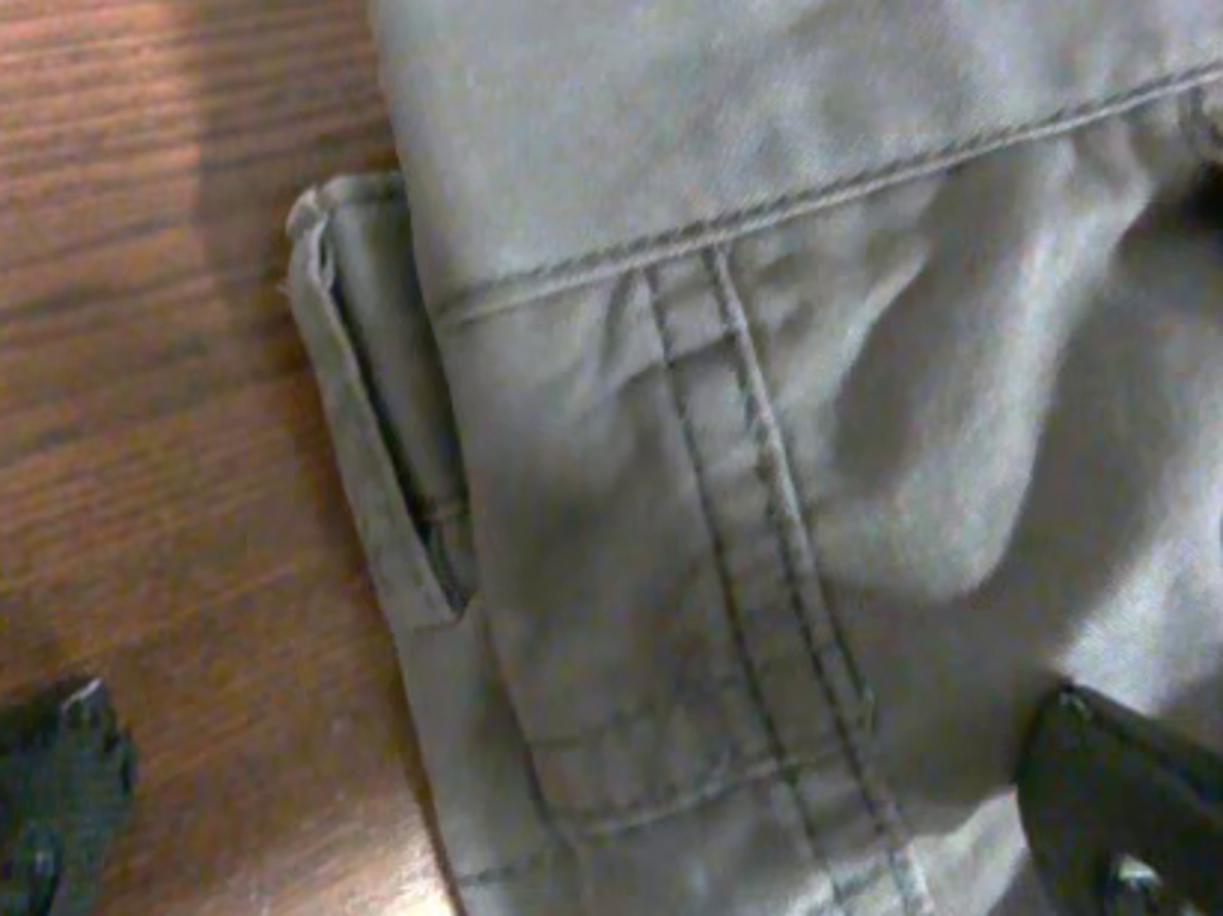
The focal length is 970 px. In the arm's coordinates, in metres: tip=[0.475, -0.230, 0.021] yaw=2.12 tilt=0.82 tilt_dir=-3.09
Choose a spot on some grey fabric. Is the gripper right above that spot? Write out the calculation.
Grey fabric: at (915, 313)
Going straight down, the gripper lands at: (538, 729)
Offset right in the image ≈ 0.028 m
Offset up in the image ≈ 0.042 m
Image right, in the arm's axes = (cos(yaw), sin(yaw)) = (cos(2.12), sin(2.12)) = (-0.522, 0.853)
Image up, in the arm's axes = (-sin(yaw), cos(yaw)) = (-0.853, -0.522)
Move = offset right × image right + offset up × image up = 0.028 × (-0.522, 0.853) + 0.042 × (-0.853, -0.522) = (-0.050, 0.002) m
Goal = tip + move = (0.475, -0.230) + (-0.050, 0.002) = (0.425, -0.228) m
Distance to move = √((-0.050)² + 0.002²) = 0.050 m
Lined up (within 0.02 m)? 0.050 ≥ 0.02, so no
